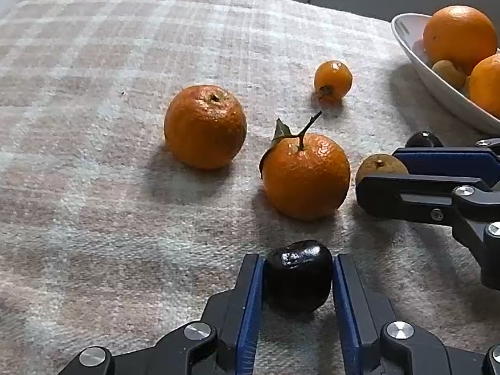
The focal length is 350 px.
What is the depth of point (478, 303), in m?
0.140
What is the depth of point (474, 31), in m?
0.245
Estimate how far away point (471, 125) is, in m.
0.239
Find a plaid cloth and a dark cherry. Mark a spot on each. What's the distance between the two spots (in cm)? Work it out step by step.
Plaid cloth: pixel (20, 149), depth ~ 13.3 cm
Dark cherry: pixel (298, 275), depth ~ 11.3 cm
Difference in the image plane ~ 14.4 cm
Depth difference = 13.3 - 11.3 = 2.0 cm
Straight-line distance = sqrt(difference in the image plane**2 + depth difference**2) = sqrt(14.4**2 + 2.0**2) = 14.5 cm
